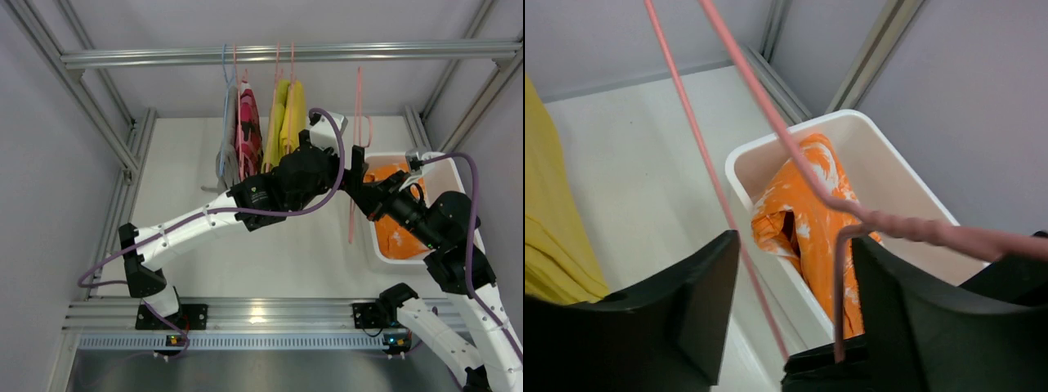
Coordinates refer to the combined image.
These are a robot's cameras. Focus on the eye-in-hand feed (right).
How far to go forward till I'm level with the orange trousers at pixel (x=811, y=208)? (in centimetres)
Approximately 13.0 centimetres.

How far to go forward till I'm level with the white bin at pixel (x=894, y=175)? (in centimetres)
Approximately 28.7 centimetres.

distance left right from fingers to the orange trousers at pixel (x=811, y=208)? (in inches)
For the orange trousers at pixel (x=811, y=208): 0.8 inches to the right.

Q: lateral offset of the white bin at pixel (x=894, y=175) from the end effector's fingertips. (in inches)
I'd say 6.6 inches to the right.

